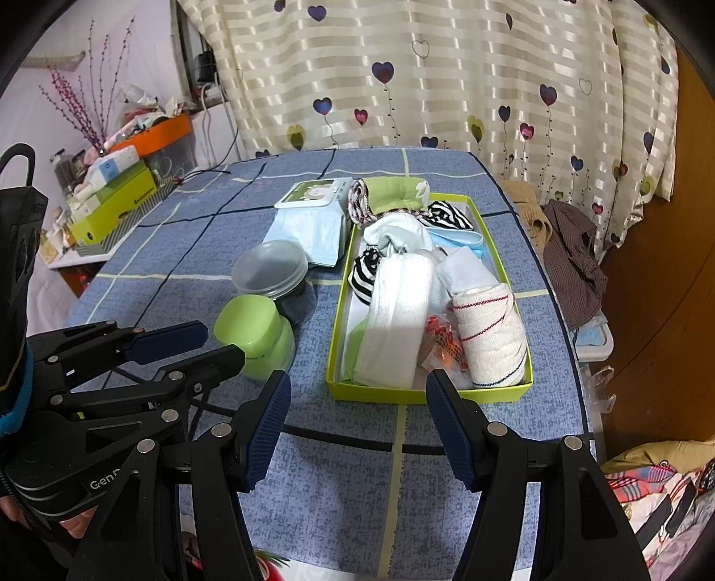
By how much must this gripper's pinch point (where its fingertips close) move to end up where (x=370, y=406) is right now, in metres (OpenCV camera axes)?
(0.009, 0.042, 0.071)

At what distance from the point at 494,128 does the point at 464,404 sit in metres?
0.730

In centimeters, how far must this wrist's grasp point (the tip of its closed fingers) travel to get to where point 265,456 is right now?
6.2

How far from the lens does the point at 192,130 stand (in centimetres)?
66.8

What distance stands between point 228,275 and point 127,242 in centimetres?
37.9

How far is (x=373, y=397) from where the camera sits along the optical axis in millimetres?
194

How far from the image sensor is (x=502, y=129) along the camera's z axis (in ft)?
1.742

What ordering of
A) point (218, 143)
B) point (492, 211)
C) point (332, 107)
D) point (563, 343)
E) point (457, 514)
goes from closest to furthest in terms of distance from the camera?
point (457, 514), point (563, 343), point (492, 211), point (332, 107), point (218, 143)

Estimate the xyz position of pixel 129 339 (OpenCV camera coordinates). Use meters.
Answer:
(-0.131, 0.021, 0.118)

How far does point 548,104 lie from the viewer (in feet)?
1.541

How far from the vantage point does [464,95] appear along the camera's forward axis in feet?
1.687

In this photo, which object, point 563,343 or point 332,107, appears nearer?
point 563,343

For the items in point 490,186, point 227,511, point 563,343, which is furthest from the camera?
point 490,186

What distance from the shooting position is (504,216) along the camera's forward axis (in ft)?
1.128

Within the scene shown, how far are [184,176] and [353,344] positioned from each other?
2.918ft

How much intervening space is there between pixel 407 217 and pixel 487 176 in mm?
315

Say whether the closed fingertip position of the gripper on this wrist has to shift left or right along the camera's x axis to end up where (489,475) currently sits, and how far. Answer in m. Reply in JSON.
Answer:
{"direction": "right", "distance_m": 0.036}

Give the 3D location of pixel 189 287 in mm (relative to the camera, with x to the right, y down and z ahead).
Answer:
(-220, -22, 312)

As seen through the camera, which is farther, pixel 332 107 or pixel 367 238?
pixel 332 107

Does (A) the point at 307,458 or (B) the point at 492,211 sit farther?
(B) the point at 492,211

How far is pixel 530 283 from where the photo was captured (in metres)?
0.261

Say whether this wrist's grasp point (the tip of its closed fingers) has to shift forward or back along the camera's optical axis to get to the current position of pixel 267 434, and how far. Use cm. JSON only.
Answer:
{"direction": "back", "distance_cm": 4.5}

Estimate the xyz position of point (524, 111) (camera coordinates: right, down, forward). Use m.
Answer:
(0.453, -0.518, 0.500)

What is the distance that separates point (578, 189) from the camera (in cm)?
61.0

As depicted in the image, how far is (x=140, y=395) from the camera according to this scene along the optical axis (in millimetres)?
80

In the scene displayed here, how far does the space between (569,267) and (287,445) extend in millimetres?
759

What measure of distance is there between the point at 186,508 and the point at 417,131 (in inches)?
32.51
